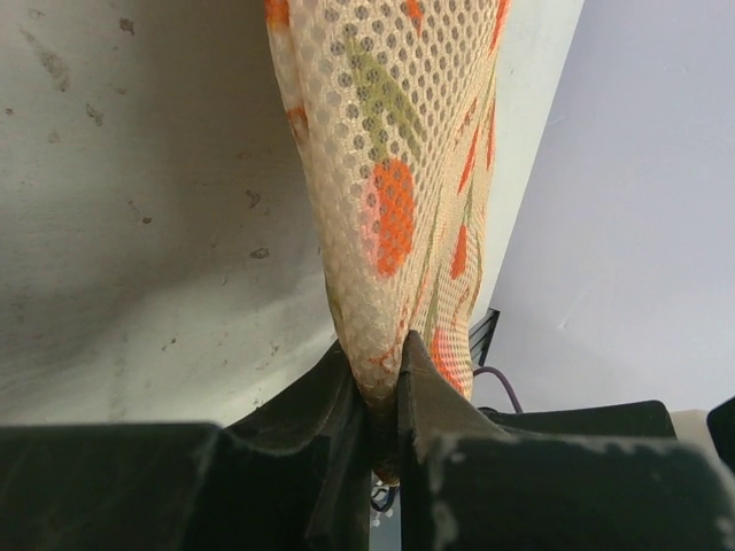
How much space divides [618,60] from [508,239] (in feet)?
0.850

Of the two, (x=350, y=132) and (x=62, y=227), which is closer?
(x=350, y=132)

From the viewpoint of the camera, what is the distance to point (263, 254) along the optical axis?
7.83 inches

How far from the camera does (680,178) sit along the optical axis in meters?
0.584

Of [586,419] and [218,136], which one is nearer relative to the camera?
[218,136]

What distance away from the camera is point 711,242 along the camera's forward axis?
57.9cm

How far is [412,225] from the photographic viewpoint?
0.337ft

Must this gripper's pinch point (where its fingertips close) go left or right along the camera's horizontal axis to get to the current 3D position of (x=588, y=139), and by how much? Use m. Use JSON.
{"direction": "right", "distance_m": 0.282}

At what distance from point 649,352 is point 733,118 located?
303 mm

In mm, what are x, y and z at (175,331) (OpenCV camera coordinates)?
(-64, 19, 171)

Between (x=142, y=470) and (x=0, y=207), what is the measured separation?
107 millimetres

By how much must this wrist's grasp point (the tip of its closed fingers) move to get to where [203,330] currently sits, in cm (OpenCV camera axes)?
(-6.4, 0.1, 3.4)

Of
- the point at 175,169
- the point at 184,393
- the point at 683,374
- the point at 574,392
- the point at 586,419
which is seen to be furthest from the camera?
the point at 574,392

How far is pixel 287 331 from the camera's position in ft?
0.771

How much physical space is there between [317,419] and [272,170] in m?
0.126

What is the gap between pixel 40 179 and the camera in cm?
11.7

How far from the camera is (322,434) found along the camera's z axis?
7.2cm

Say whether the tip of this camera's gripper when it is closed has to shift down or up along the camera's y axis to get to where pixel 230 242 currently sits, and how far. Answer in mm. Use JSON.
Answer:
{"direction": "up", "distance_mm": 30}

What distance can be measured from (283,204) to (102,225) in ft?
0.246

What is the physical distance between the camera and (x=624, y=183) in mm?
615

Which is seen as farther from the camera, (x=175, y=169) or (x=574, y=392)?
(x=574, y=392)

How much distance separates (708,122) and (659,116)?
53 millimetres

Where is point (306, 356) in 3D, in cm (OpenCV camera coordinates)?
(-3.1, 4.2, 26.1)

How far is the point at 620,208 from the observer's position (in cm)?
62.2

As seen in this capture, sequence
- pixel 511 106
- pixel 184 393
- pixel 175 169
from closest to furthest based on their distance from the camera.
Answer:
pixel 175 169 < pixel 184 393 < pixel 511 106

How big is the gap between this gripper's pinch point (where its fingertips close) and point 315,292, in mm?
102

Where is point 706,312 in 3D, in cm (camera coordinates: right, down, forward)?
(42.8, 4.7, 59.3)
